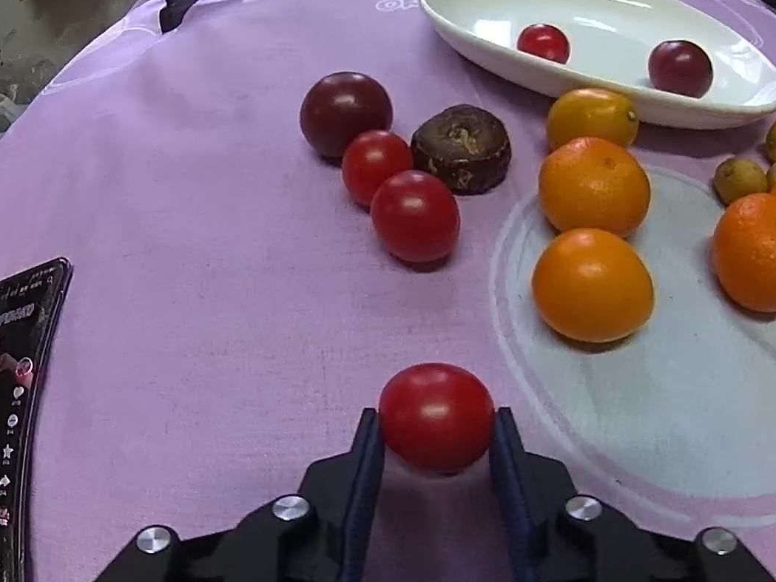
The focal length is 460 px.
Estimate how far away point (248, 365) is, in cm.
14.0
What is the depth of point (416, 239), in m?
0.148
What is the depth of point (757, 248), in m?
0.129
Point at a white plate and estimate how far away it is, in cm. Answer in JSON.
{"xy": [480, 7], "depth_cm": 28.3}
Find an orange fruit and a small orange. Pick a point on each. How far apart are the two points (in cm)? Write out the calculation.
Orange fruit: at (591, 283), depth ≈ 12.5 cm
Small orange: at (764, 247), depth ≈ 12.8 cm
Difference across the image ≈ 7.2 cm
Depth difference = 12.8 − 12.5 = 0.3 cm
Total distance = √(difference across the image² + depth difference²) = √(7.2² + 0.3²) = 7.2 cm
